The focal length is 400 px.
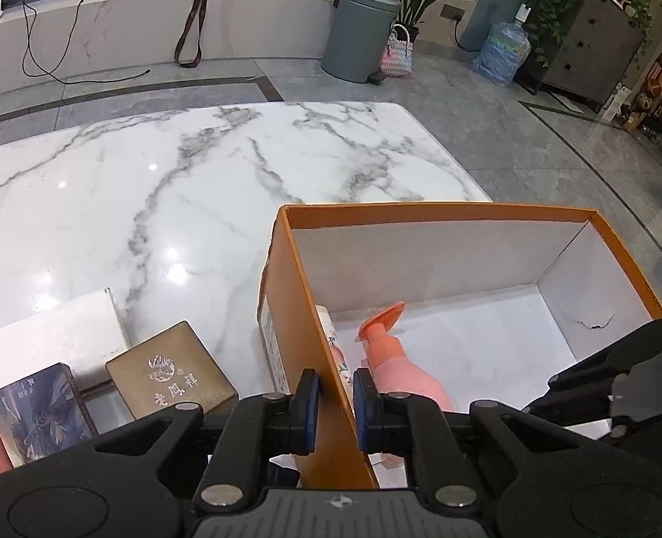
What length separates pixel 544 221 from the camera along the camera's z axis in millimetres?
296

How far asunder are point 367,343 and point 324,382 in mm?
90

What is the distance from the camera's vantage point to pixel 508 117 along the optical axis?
5.979 feet

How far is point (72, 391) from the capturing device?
0.576ft

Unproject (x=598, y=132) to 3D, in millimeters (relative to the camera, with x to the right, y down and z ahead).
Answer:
(1968, -1035, 2348)

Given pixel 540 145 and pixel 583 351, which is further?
pixel 540 145

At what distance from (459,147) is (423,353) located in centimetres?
130.0

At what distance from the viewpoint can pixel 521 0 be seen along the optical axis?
6.392 feet

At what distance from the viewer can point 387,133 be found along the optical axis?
1.688 feet

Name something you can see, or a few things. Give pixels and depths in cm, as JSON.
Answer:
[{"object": "table", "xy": [125, 184], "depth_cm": 34.2}, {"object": "box", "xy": [446, 211], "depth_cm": 24.6}]

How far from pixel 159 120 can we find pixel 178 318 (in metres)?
0.271

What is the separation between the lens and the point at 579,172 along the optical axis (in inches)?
66.01

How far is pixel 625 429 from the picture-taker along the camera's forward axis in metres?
0.110

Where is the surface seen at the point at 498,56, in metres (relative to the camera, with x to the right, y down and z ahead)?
(1.017, -1.317, 2.046)

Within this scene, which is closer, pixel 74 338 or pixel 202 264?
pixel 74 338

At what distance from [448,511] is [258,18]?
1.709m

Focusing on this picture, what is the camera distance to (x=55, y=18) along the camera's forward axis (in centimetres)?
95.9

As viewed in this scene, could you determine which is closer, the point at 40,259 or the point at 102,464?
the point at 102,464
